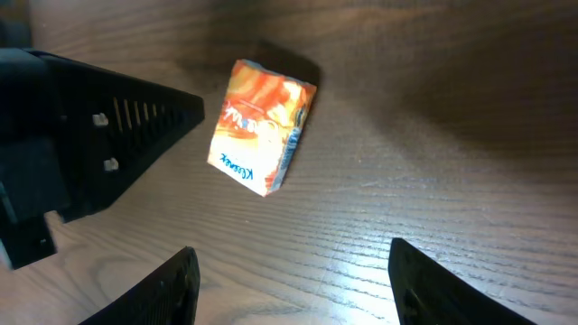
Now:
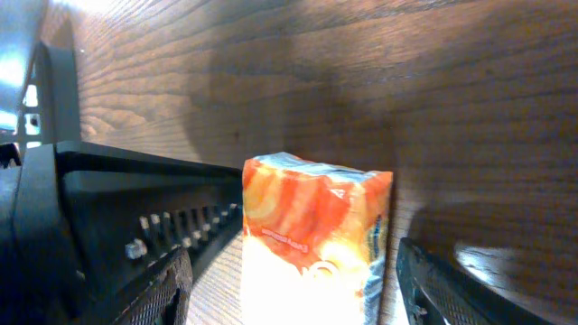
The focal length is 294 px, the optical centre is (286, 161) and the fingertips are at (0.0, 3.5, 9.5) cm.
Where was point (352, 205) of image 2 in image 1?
[294, 93]
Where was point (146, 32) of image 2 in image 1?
[133, 12]
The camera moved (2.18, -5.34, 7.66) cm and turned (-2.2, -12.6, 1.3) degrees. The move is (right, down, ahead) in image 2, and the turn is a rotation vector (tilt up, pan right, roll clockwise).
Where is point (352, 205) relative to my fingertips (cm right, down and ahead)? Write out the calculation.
Match in image 1: (294, 93)
Lens distortion: small
With the camera's turn undone = (294, 93) rotated by (2.2, 12.6, -1.3) degrees = (359, 78)
Parallax in y = 78 - 205 = -127 px
Pixels from centre = 78 - 161 = -83 px
Depth = (focal length × move down - pixels from centre × move ahead) / parallax = (294 × (-5.34) - (-83) × 7.66) / (-127) = (-1569.96 - (-635.78)) / (-127) = -934.18 / (-127) = 7.4 cm
Right of the camera = (x - centre x) × depth / focal length = (352 - 286) × 7.4 / 294 = 1.7 cm
Down from the camera = (y - centre y) × depth / focal length = (205 - 161) × 7.4 / 294 = 1.1 cm
From the fingertips = (right, down, depth) - fingertips = (1.7, 1.1, 7.4) - (0.0, 3.5, 9.5) = (1.7, -2.4, -2.1) cm
Between the fingers? no
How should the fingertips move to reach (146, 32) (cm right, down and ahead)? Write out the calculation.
Match in image 1: (133, 12)
Lens distortion: small
With the camera's turn undone = (133, 12) rotated by (2.2, 12.6, -1.3) degrees = (203, 13)
Parallax in x = 203 - 146 = 57 px
Pixels from centre = 203 - 286 = -83 px
Depth = (focal length × move right - pixels from centre × move ahead) / parallax = (294 × 2.18 - (-83) × 7.66) / 57 = (640.92 - (-635.78)) / 57 = 1276.7 / 57 = 22.4 cm
Right of the camera ≈ -10.8 cm
Down from the camera ≈ -10.0 cm
From the fingertips = (right, down, depth) - fingertips = (-10.8, -10.0, 22.4) - (0.0, 3.5, 9.5) = (-10.8, -13.5, 12.9) cm
Between the fingers? no
